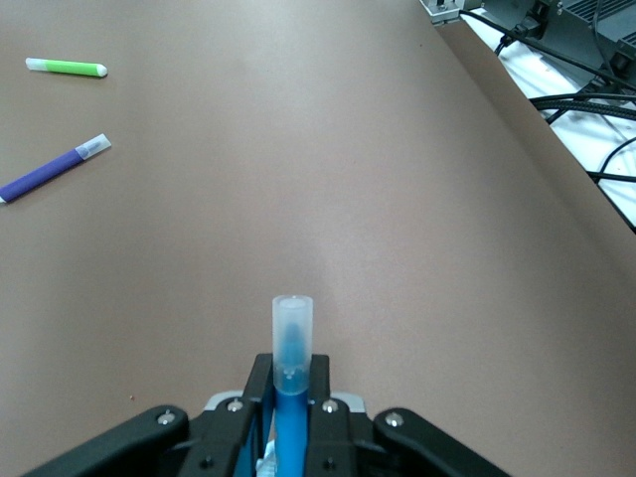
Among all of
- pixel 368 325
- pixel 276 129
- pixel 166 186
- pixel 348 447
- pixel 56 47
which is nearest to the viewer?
pixel 348 447

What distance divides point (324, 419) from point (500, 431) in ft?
0.677

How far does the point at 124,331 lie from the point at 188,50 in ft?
1.345

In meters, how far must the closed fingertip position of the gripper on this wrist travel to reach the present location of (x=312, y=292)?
0.164

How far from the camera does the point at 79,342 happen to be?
1.072 ft

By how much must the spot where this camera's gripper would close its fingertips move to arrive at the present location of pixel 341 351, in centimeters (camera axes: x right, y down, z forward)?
(2.7, 2.7, 13.5)

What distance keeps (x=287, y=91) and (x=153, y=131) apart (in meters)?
0.168

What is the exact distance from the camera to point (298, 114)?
1.464 feet

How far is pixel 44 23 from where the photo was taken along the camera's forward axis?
630 mm

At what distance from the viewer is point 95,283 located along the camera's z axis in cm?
35.5

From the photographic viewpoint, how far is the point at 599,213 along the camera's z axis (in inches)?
13.29

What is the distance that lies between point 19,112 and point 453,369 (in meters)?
0.609

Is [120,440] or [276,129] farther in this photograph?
[276,129]

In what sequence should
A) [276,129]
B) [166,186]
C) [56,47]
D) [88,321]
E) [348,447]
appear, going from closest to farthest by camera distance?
[348,447]
[88,321]
[166,186]
[276,129]
[56,47]

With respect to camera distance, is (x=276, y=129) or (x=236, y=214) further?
(x=276, y=129)

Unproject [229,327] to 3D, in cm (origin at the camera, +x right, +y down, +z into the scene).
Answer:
(-7.6, 7.3, 31.9)

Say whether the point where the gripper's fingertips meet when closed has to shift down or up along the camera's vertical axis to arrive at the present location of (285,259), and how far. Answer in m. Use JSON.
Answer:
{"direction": "up", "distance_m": 0.042}

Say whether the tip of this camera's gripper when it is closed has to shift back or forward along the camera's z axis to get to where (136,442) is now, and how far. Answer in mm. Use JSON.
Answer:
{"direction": "back", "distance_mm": 64}

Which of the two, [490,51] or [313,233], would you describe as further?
[490,51]

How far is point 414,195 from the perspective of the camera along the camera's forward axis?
0.369 m

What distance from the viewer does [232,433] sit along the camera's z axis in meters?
0.105

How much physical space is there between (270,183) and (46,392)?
26.4 cm

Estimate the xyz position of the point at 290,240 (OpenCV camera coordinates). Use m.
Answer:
(-0.027, 0.001, 0.357)

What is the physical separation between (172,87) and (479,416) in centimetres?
50.1

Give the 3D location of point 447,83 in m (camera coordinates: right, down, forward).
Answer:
(0.149, -0.183, 0.448)

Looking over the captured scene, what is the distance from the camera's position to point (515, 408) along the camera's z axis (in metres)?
0.265

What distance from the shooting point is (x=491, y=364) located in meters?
0.282
